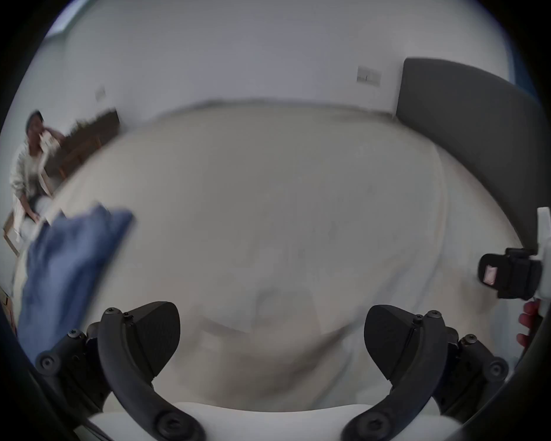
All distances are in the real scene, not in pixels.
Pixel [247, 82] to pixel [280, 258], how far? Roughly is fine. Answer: ~116 cm.
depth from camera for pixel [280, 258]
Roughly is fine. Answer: ~14 cm.
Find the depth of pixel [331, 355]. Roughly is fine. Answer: ~9 cm.
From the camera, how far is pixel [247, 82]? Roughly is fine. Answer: ~83 cm.
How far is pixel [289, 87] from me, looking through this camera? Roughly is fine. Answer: ~86 cm.
